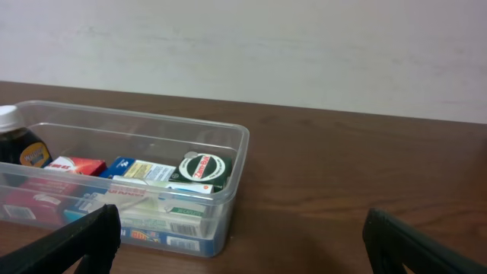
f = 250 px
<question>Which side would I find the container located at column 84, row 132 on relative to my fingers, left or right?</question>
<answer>It's left for the container located at column 84, row 132.</answer>
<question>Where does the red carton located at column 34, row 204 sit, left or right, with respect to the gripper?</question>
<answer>Confirmed: left.</answer>
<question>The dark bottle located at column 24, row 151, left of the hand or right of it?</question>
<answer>Left, no doubt.</answer>
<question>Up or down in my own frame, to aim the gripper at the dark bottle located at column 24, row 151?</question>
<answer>It's down.</answer>
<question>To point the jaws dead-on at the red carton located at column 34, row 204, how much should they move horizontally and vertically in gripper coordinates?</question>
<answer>Go 0.223 m to the left and 0.105 m down.</answer>
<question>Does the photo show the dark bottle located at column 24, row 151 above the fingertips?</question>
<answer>Yes.</answer>
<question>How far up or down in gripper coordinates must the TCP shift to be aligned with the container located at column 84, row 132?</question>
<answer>The gripper's vertical error to the container located at column 84, row 132, expressed in its own frame, is 0.070 m down.</answer>
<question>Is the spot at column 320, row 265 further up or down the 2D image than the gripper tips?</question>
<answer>In the 2D image, the spot at column 320, row 265 appears further down.</answer>
